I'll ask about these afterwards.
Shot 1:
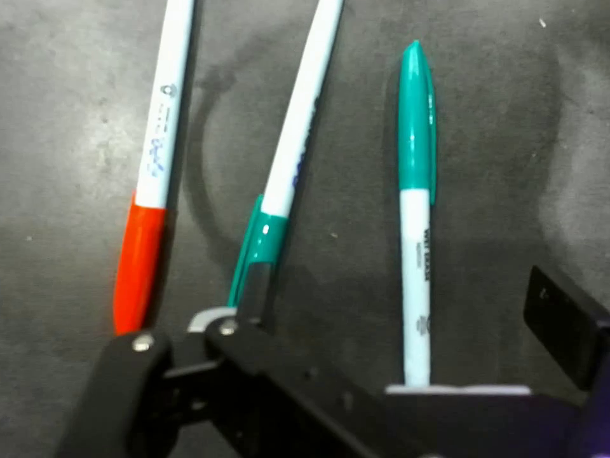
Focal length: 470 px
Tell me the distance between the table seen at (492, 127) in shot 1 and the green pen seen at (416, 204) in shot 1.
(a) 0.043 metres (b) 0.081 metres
(a) 0.043 metres
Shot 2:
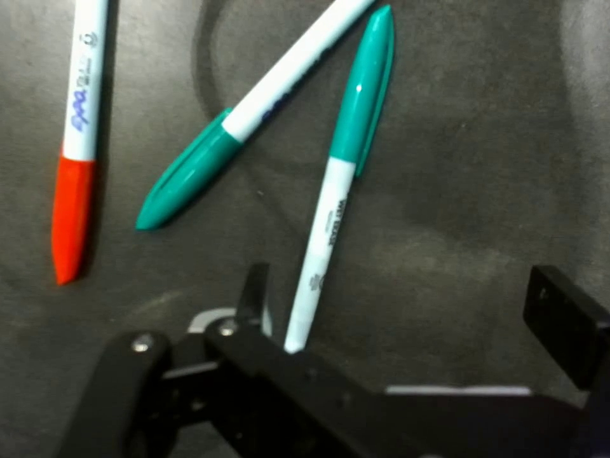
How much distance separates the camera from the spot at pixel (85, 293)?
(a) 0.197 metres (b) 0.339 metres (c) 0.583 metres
(a) 0.197 metres
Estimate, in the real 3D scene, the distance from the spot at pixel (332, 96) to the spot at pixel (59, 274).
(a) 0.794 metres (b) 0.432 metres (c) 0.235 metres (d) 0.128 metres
(d) 0.128 metres
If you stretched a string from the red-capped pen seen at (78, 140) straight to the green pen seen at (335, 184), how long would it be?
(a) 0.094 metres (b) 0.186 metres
(a) 0.094 metres
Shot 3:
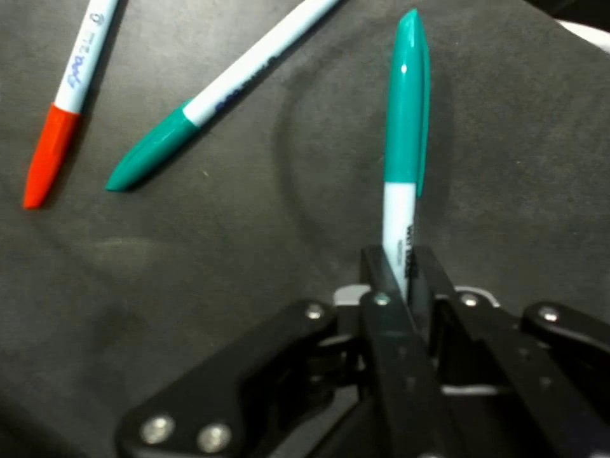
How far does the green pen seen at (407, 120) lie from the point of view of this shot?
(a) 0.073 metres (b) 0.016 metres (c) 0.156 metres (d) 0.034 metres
(c) 0.156 metres
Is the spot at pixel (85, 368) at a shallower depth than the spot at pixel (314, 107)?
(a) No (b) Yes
(a) No
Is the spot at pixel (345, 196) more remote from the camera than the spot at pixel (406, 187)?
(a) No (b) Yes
(b) Yes
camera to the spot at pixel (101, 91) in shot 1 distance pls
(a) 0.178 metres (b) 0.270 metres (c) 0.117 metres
(a) 0.178 metres
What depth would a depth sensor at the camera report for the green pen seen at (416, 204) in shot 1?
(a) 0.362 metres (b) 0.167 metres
(b) 0.167 metres
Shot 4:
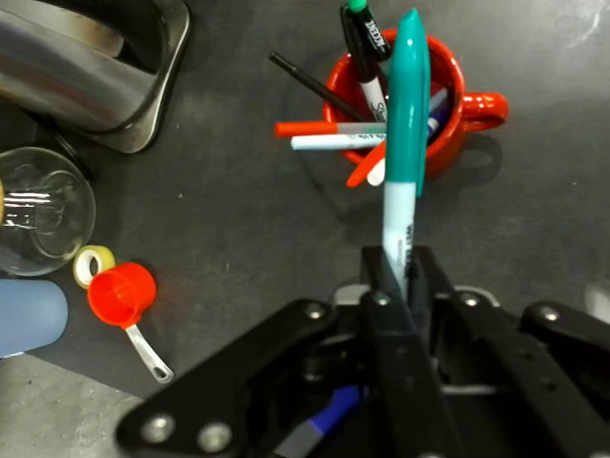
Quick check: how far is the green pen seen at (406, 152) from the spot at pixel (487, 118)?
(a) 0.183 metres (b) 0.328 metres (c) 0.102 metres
(a) 0.183 metres
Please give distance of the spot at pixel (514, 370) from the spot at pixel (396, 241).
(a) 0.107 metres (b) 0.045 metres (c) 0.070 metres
(c) 0.070 metres
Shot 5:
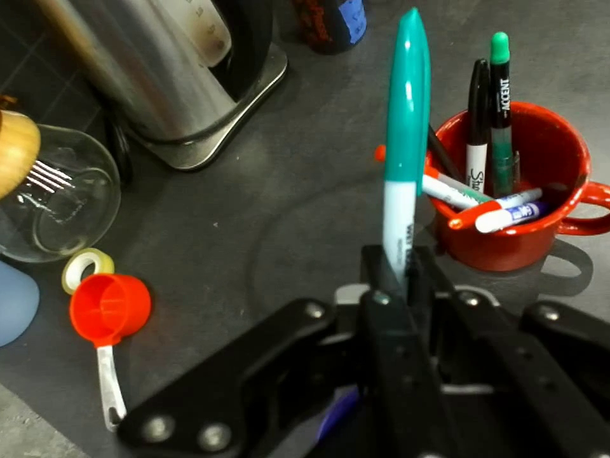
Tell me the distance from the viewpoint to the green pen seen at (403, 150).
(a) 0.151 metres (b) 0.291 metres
(a) 0.151 metres
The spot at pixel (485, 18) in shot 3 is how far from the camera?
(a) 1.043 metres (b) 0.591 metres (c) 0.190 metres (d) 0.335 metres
(c) 0.190 metres
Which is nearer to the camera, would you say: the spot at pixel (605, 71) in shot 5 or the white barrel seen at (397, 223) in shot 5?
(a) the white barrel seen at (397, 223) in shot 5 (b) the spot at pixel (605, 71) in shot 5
(a) the white barrel seen at (397, 223) in shot 5
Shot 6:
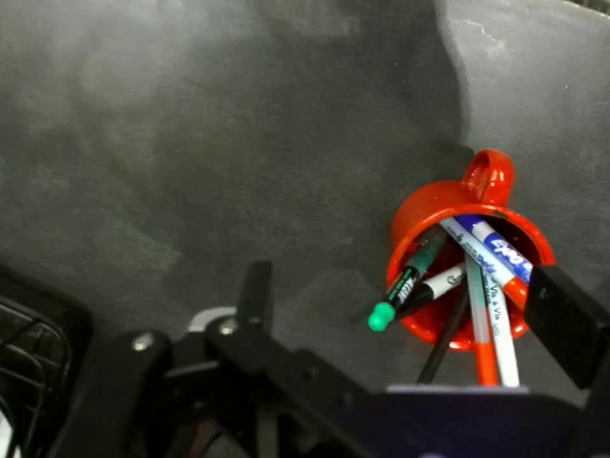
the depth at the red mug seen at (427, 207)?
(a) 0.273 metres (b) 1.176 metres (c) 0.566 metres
(a) 0.273 metres
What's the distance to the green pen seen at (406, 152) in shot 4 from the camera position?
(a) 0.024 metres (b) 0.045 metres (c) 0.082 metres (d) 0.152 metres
(d) 0.152 metres
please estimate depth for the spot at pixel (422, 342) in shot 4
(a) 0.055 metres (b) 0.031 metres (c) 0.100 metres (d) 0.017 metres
(c) 0.100 metres
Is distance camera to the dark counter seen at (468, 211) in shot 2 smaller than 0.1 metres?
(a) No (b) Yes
(a) No
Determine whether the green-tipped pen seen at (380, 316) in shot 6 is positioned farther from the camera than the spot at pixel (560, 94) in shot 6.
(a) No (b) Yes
(a) No
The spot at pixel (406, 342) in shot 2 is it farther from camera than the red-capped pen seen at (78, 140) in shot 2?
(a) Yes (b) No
(a) Yes
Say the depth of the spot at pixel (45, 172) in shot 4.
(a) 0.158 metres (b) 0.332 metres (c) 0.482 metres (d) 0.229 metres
(c) 0.482 metres
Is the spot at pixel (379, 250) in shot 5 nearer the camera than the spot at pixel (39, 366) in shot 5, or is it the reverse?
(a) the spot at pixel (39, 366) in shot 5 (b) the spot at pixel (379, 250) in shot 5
(b) the spot at pixel (379, 250) in shot 5
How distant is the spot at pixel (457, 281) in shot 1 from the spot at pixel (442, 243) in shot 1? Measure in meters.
0.016 metres
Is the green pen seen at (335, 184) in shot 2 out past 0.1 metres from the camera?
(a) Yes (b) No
(a) Yes
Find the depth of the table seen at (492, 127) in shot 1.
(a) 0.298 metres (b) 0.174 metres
(b) 0.174 metres
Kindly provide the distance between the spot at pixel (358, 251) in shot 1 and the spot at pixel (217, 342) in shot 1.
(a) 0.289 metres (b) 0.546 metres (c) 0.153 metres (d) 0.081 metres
(d) 0.081 metres
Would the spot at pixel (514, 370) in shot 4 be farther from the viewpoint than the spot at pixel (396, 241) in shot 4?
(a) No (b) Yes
(a) No
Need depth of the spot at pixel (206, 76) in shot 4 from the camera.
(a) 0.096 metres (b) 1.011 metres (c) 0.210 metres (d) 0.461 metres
(d) 0.461 metres
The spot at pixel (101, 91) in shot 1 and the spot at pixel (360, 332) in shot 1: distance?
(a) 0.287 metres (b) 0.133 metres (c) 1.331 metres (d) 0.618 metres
(b) 0.133 metres
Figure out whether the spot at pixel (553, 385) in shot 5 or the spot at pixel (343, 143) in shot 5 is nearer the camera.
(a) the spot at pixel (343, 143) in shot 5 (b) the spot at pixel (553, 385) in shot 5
(b) the spot at pixel (553, 385) in shot 5
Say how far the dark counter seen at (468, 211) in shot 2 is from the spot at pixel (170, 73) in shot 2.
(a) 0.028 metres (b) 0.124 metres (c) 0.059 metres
(b) 0.124 metres
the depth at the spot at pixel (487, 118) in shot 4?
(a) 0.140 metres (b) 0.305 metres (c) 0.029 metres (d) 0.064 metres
(b) 0.305 metres
